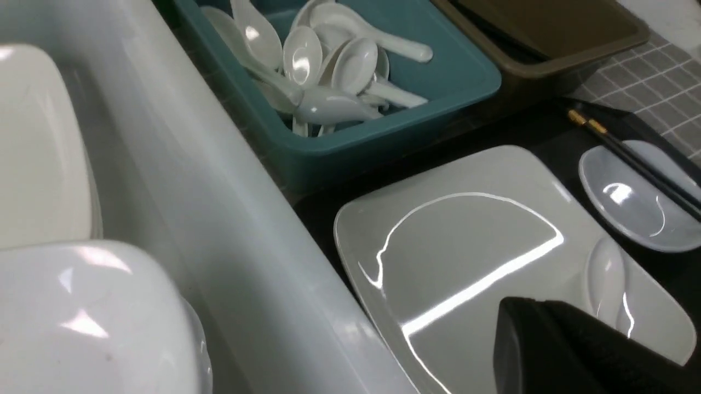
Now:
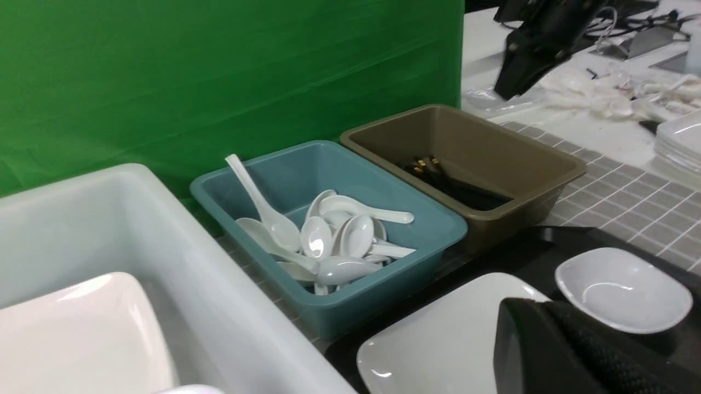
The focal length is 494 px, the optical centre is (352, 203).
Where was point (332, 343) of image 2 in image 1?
[304, 197]
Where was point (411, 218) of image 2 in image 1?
[429, 54]
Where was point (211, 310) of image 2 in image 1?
[152, 130]
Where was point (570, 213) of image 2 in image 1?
[602, 89]
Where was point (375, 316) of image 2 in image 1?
[361, 172]
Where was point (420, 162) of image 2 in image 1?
out of view
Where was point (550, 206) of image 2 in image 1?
[585, 77]
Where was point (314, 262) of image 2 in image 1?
[296, 89]
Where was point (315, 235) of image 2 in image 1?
[302, 53]
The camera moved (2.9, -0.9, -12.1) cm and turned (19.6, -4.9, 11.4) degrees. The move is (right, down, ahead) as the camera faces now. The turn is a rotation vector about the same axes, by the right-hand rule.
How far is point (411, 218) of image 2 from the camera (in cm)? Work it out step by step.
In image 1: (429, 54)
Lens distortion: small
With the camera's turn undone = (429, 54) rotated by (-19.6, 4.9, -11.4) degrees = (455, 210)
Disparity in x = 455 - 411 = 44 px
Pixels from centre = 455 - 352 = 103 px
Depth = (focal length × move right - pixels from centre × move ahead) / disparity = (494 × 2.9 - 103 × (-12.1)) / 44 = (1432.6 - (-1246.3)) / 44 = 2678.9 / 44 = 60.9 cm
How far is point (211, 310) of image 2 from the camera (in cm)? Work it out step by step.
In image 1: (152, 130)
Lens distortion: small
With the camera's turn undone = (152, 130) rotated by (-19.6, 4.9, -11.4) degrees = (203, 336)
Disparity in y = 336 - 310 = 26 px
Pixels from centre = 336 - 203 = 133 px
Depth = (focal length × move down - pixels from centre × move ahead) / disparity = (494 × (-0.9) - 133 × (-12.1)) / 26 = (-444.6 - (-1609.3)) / 26 = 1164.7 / 26 = 44.8 cm
